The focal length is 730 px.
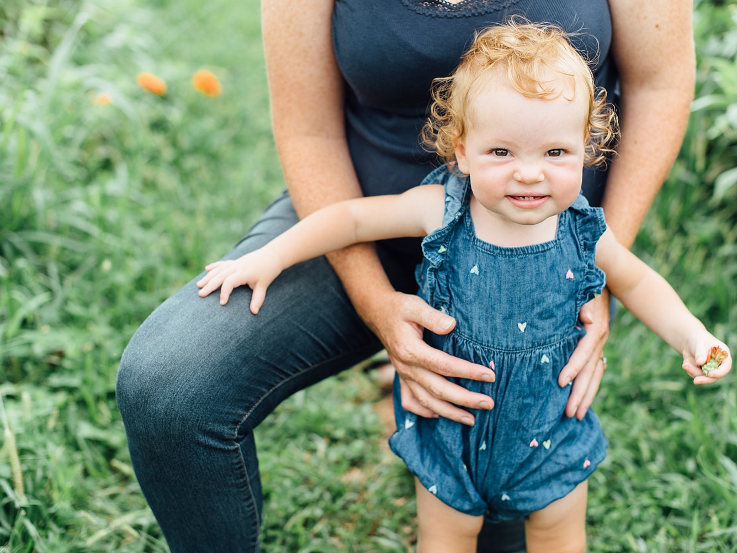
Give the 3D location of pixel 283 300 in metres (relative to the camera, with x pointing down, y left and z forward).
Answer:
(0.05, 0.17, 1.51)

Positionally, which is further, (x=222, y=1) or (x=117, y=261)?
(x=222, y=1)

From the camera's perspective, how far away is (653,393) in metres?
2.13

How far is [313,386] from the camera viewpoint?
91.3 inches

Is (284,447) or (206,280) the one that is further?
(284,447)

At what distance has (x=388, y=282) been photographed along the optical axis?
1534 mm

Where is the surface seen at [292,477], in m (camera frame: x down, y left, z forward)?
(0.54, 0.20, 1.98)

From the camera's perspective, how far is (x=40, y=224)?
2391mm

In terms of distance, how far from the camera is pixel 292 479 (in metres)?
1.98

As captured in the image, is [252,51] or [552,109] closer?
[552,109]

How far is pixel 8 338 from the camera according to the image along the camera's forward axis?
6.87ft

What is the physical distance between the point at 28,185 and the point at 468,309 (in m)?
1.65

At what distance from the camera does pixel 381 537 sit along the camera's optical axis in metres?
1.86

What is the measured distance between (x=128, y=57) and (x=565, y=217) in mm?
2769

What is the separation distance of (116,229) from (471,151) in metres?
1.69

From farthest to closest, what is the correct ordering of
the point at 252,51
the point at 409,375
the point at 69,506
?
the point at 252,51, the point at 69,506, the point at 409,375

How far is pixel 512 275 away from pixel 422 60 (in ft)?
1.44

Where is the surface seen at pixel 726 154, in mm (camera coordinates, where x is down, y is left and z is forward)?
(-424, -1250, 2531)

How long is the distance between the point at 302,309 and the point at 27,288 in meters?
1.20

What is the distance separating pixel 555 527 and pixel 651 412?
778 millimetres

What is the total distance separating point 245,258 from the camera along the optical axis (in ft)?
4.87

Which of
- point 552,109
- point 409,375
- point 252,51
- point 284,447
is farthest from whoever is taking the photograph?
point 252,51

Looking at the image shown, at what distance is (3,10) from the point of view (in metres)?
3.25
